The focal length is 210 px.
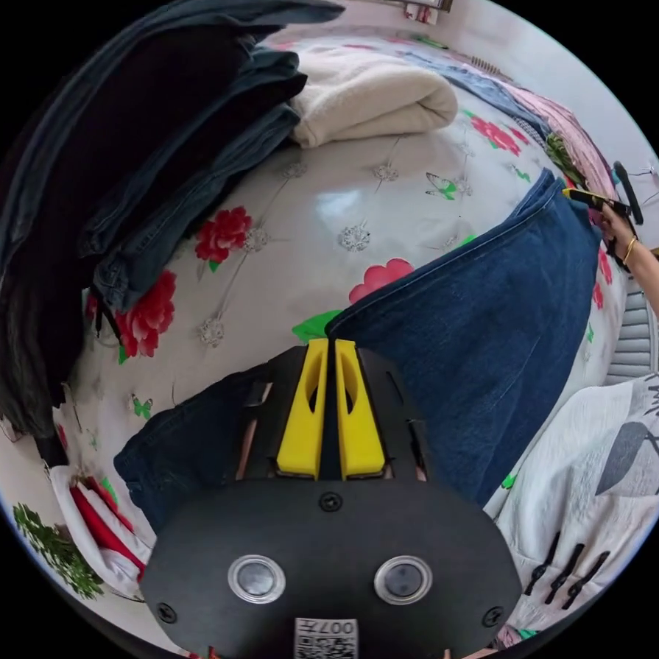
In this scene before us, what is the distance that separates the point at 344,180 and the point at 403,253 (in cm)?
13.0

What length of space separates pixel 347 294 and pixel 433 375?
4.86 inches

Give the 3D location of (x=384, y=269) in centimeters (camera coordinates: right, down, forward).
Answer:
(6.2, -6.9, 22.4)

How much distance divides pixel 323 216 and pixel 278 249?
6.8 centimetres

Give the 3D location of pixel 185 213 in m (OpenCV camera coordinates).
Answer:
(-0.190, -0.154, 0.210)

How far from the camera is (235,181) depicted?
233 millimetres

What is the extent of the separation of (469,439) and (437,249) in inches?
8.97

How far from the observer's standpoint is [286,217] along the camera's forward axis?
237 millimetres

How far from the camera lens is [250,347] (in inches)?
8.73

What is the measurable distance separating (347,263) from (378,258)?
0.037 meters

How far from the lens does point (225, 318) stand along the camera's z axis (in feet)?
0.746

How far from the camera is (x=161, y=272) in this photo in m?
0.235

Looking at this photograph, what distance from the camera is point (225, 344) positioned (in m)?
0.224

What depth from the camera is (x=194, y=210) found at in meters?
0.216

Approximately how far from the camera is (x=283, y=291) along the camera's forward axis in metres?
0.227

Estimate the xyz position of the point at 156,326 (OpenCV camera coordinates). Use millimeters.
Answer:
(-243, -7, 232)

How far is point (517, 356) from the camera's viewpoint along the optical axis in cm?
18.8

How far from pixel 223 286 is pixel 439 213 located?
29.4 cm
